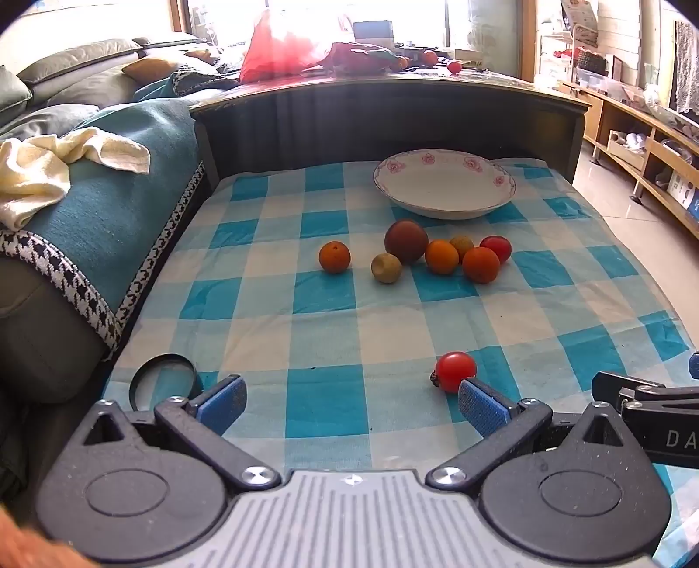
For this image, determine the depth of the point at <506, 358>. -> roughly 23.0 centimeters
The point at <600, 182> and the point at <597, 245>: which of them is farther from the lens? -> the point at <600, 182>
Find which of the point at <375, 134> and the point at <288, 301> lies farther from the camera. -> the point at <375, 134>
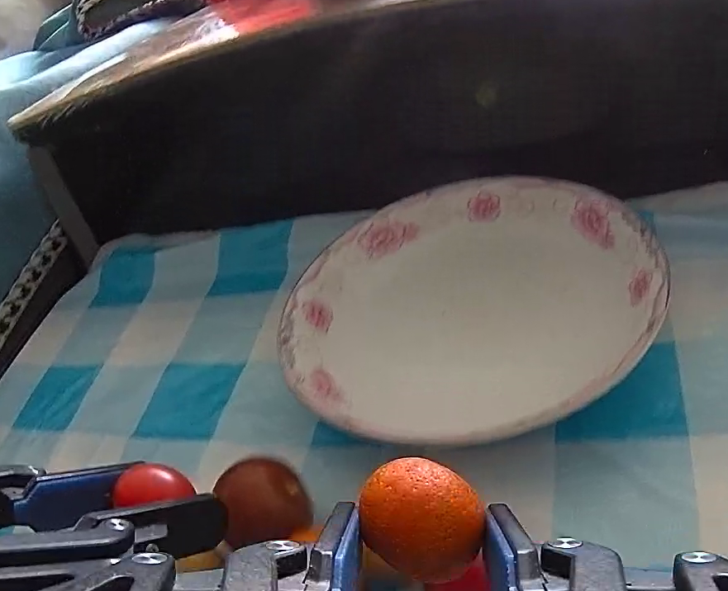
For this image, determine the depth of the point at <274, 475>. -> roughly 22.5 centimeters
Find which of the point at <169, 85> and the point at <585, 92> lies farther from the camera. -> the point at <169, 85>
